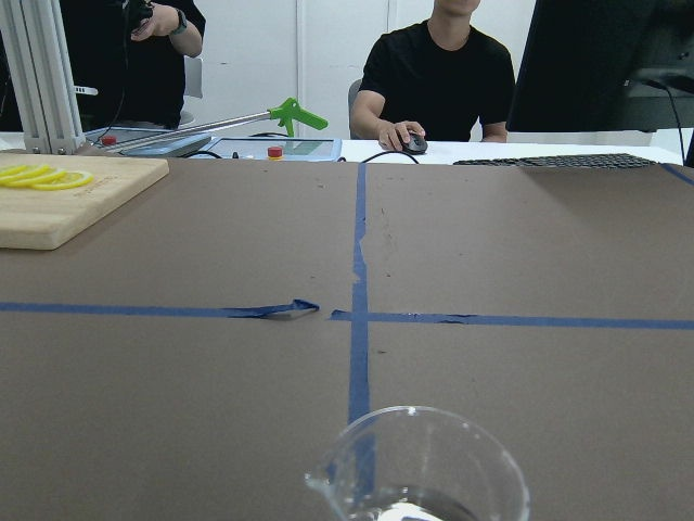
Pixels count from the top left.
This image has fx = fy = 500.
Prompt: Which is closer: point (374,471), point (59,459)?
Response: point (374,471)

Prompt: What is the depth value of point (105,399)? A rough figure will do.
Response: 24 cm

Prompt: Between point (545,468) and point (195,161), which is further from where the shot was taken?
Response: point (195,161)

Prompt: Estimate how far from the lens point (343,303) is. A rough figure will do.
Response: 33 cm

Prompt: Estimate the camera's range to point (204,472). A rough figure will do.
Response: 20 cm

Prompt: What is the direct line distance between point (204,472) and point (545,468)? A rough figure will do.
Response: 14 cm

